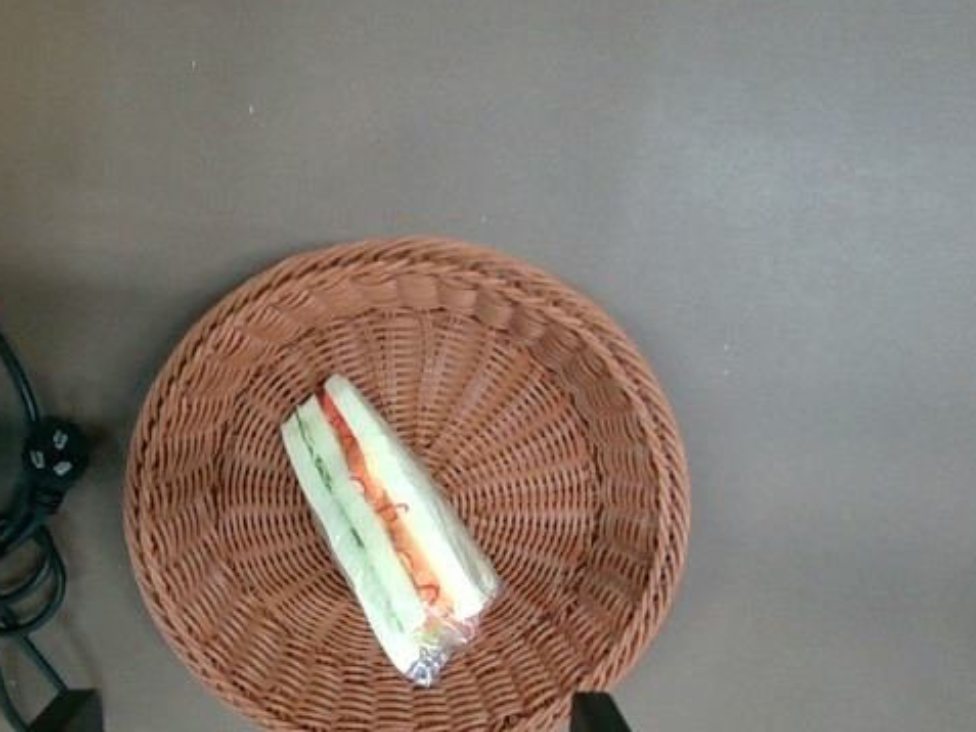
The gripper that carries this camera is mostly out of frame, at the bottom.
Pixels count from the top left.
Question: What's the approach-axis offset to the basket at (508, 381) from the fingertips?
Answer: 27.5 cm

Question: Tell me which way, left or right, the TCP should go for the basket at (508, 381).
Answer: Right

